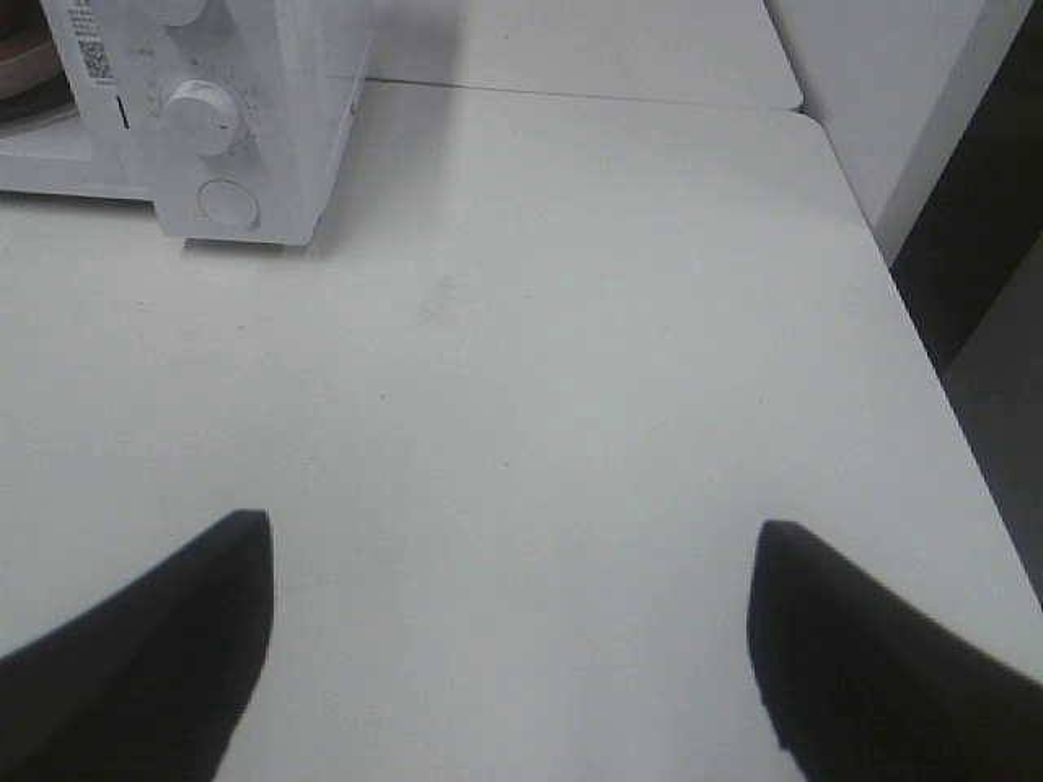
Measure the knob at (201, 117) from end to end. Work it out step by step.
Actual size ≈ 3.7 cm
Opposite edges: (184, 144), (221, 88)
Size in the image = √((221 - 184)² + (144 - 88)²) = 67 px
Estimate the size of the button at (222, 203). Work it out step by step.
Actual size ≈ 3.5 cm
Opposite edges: (199, 203), (256, 203)
Size in the image = 256 - 199 = 57 px
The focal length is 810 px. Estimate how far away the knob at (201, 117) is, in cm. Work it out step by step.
Distance from the camera = focal length × actual size / size in the image = 810 × 3.7 / 67 = 44.7 cm
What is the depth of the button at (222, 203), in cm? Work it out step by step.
Distance from the camera = focal length × actual size / size in the image = 810 × 3.5 / 57 = 49.7 cm
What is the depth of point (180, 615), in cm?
9.2
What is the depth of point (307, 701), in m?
0.35
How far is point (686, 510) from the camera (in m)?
0.42
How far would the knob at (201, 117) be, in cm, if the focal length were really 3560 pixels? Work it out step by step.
Distance from the camera = focal length × actual size / size in the image = 3560 × 3.7 / 67 = 196.6 cm
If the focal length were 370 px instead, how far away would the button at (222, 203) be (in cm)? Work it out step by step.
Distance from the camera = focal length × actual size / size in the image = 370 × 3.5 / 57 = 22.7 cm
